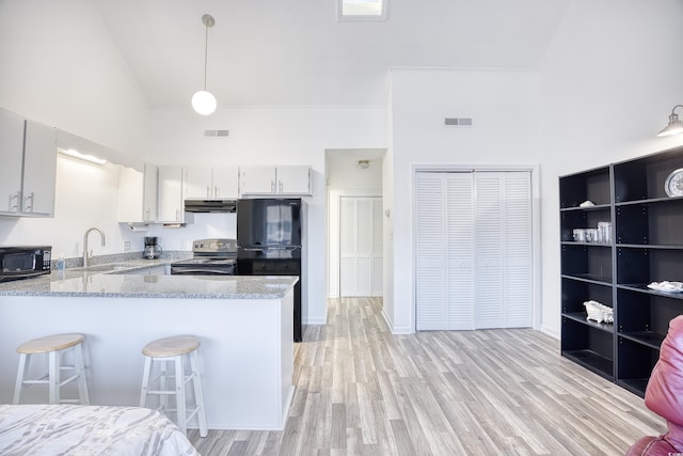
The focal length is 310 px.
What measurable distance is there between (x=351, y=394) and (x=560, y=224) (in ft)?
8.98

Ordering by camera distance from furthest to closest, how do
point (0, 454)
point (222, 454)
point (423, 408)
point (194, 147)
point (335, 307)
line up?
point (335, 307), point (194, 147), point (423, 408), point (222, 454), point (0, 454)

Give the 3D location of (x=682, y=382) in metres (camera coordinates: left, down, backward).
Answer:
(-1.34, 0.61, -1.21)

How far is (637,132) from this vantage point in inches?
109

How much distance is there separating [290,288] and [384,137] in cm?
311

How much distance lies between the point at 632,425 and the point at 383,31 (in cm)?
418

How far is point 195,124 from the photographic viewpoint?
15.0 feet

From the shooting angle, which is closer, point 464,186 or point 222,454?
point 222,454

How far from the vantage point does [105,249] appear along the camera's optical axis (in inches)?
153

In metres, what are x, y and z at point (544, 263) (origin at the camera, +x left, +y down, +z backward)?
(-2.61, 0.45, -3.95)

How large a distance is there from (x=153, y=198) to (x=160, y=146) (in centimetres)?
90

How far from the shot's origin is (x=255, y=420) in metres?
2.03

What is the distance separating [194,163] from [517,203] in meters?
4.54

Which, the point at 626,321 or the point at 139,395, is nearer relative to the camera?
the point at 139,395

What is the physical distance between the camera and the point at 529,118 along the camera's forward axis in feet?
13.3

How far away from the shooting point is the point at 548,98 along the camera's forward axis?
3875mm

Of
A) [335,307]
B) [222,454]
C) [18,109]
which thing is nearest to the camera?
[222,454]

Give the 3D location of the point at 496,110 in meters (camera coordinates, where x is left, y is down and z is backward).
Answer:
(-2.05, -1.55, -4.06)

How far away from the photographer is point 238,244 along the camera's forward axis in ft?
12.6

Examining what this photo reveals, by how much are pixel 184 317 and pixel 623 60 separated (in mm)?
4393

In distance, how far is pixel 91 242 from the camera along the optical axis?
368 centimetres

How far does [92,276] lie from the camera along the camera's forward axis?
9.00ft

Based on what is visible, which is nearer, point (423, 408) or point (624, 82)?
point (423, 408)
